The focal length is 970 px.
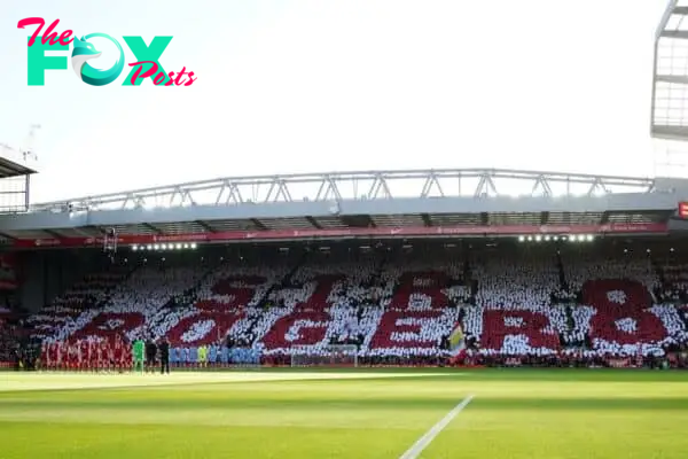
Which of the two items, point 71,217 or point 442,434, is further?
point 71,217

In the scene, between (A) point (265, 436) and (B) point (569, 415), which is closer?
(A) point (265, 436)

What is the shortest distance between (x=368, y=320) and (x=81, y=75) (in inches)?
1101

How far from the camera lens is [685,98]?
171 feet

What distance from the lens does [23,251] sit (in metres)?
74.2

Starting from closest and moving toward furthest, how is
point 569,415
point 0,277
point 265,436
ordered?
point 265,436, point 569,415, point 0,277

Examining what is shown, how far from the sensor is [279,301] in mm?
69000

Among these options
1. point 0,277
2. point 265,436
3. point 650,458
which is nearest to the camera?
point 650,458

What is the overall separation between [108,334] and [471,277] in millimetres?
25827

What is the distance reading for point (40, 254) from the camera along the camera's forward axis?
7525 cm

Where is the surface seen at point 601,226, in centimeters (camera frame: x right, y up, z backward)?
(1625, 18, -6119)

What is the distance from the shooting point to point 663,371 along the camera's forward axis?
4938 cm

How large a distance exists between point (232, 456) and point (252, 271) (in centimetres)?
6498

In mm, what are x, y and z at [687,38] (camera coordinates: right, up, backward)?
(16294, 9058, -46000)

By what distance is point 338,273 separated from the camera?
71812mm

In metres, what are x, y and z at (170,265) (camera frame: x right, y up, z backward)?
(-13.82, -2.87, -77.12)

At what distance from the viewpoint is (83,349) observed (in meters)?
62.1

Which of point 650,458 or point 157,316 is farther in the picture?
point 157,316

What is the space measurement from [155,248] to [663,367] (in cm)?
3621

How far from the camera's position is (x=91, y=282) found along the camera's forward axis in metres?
76.2

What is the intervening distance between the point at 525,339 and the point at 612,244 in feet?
45.9

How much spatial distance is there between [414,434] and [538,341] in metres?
47.9

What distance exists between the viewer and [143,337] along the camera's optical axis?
66.1 metres
